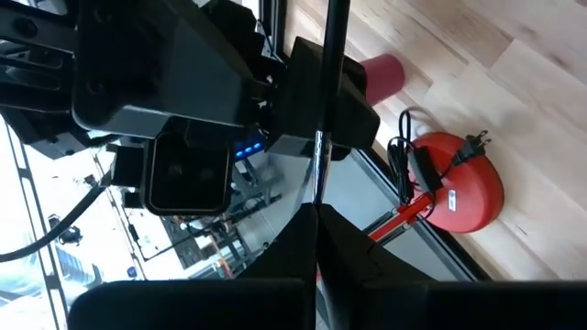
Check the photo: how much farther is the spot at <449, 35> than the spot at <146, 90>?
By about 21.4 centimeters.
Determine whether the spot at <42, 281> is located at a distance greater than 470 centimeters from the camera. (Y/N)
N
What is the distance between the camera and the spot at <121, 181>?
Somewhere near 16.4 centimeters.
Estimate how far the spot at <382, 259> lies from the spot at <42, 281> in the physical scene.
Close to 419.8 centimeters.
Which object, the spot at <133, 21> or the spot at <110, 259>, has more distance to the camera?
The spot at <110, 259> is further.
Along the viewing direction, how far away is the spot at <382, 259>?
The camera is 6.4 centimeters from the spot at <382, 259>.
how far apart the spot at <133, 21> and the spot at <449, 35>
roughly 33.3 centimeters
